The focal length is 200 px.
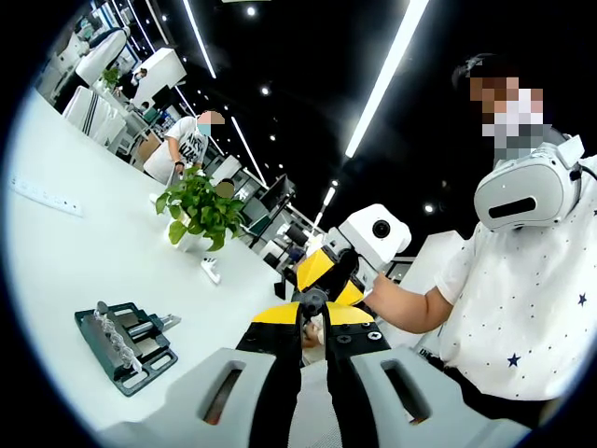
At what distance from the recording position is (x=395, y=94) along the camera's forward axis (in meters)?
1.841

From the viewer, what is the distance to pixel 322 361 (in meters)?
0.364

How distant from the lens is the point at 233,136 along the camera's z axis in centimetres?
529.2

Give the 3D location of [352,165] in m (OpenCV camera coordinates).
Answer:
(0.800, -0.983, 3.496)

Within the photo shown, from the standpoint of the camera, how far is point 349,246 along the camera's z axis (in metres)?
0.239

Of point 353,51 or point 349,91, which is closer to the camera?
point 353,51

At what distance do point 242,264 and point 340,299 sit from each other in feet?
3.615

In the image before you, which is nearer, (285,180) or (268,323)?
(268,323)

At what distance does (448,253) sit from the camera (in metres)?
2.225

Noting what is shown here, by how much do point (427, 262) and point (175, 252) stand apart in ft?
9.777

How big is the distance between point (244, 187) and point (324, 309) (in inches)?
232.23

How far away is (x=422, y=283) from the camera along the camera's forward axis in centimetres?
222.8

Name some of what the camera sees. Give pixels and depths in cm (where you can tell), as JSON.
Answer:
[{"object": "small dark rubber stopper", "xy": [312, 301], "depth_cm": 11.9}, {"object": "vise", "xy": [131, 346]}]

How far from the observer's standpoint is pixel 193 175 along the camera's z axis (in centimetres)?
62.4

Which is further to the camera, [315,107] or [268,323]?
[315,107]

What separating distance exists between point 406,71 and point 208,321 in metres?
2.511

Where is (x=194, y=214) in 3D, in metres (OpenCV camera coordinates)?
(-0.388, -0.016, 0.591)

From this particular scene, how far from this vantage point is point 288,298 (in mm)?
1178
